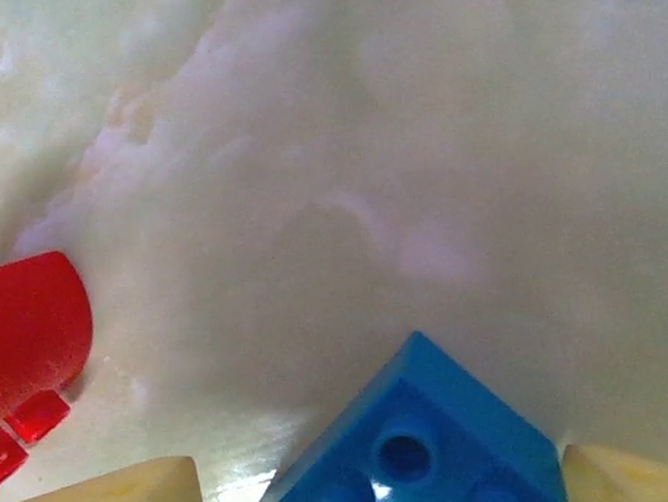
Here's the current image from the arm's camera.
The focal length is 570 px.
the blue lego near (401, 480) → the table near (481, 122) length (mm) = 55
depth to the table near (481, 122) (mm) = 88
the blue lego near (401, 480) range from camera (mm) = 81
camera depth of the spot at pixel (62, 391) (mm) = 119
